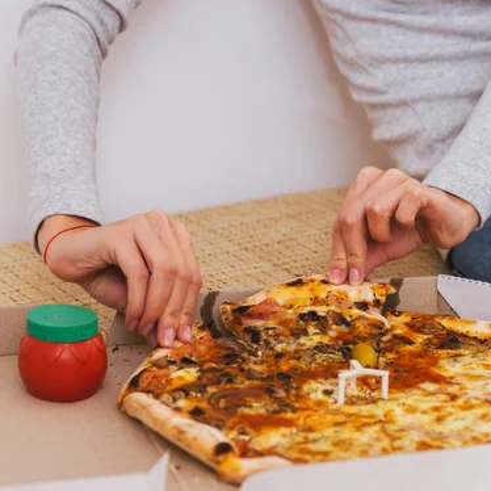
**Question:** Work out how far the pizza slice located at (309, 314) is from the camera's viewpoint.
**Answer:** 1.36 metres

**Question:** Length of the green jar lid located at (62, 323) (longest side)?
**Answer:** 0.05 metres

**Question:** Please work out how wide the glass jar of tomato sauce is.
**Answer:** 0.07 metres

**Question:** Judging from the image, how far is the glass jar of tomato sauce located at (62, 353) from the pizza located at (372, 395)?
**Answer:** 0.24 metres

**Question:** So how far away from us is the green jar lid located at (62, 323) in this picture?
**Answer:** 1.27 metres

